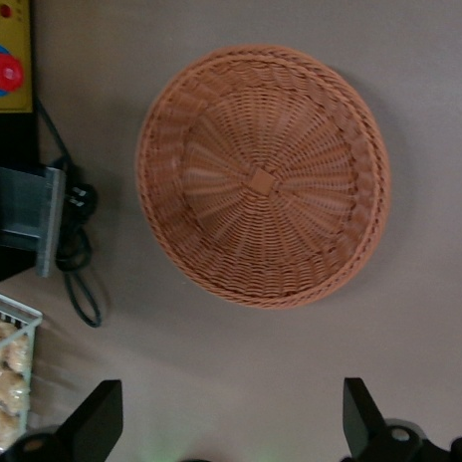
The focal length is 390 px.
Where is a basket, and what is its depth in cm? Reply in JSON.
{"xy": [263, 170], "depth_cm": 45.7}
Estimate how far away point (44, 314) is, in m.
0.64
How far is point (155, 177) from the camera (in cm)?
46.7
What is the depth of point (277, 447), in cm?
60.1
